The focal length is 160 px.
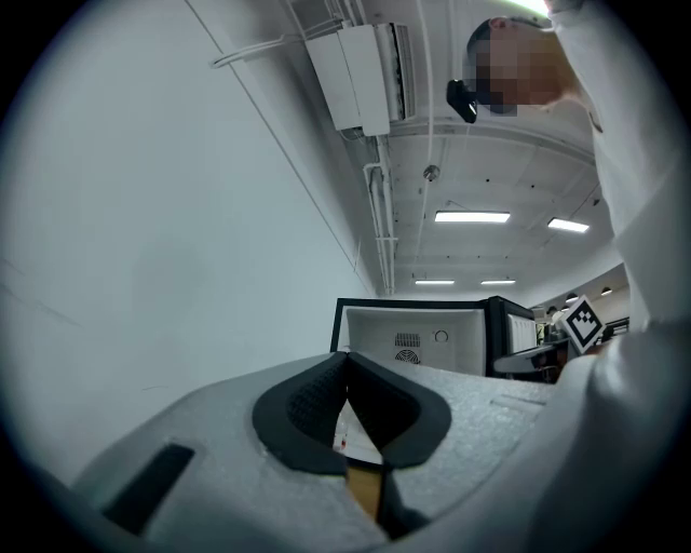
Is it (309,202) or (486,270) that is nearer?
(309,202)

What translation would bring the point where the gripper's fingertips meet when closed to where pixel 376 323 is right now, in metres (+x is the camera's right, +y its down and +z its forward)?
(0.108, 0.137, 0.502)

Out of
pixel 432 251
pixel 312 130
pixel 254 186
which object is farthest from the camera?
pixel 432 251

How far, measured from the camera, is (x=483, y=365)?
0.944 feet

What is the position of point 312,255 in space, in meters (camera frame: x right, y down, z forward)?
(-0.276, -0.157, 1.309)

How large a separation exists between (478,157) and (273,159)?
2848 mm

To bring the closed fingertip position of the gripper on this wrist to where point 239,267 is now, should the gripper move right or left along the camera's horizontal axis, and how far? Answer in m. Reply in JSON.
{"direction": "left", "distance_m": 0.492}

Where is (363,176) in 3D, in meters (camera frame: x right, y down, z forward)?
(0.277, -1.609, 2.428)

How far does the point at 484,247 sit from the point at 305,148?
4.43 meters

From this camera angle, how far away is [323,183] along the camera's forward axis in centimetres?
145.5

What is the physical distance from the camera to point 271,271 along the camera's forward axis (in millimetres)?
866

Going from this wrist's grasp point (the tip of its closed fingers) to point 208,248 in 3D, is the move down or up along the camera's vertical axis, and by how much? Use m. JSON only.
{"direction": "up", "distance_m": 0.152}

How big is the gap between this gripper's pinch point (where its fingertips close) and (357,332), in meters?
0.47

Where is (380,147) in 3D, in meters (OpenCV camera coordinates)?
(0.344, -1.283, 1.379)

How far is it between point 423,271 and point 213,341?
16.927ft

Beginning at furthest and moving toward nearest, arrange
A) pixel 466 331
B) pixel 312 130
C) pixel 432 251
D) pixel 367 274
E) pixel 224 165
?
1. pixel 432 251
2. pixel 367 274
3. pixel 312 130
4. pixel 224 165
5. pixel 466 331

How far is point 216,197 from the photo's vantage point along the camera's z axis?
1.711 feet

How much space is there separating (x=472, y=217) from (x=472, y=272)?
10.368 ft

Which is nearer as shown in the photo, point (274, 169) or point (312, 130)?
point (274, 169)

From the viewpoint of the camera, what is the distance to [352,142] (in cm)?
180.5

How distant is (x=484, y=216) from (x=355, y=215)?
2.03 metres

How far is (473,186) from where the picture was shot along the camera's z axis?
225.0cm

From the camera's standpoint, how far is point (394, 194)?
290.6cm

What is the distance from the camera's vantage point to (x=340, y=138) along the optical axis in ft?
5.18

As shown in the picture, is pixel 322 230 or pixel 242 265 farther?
pixel 322 230

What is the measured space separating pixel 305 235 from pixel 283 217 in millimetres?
268

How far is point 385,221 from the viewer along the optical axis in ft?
8.08
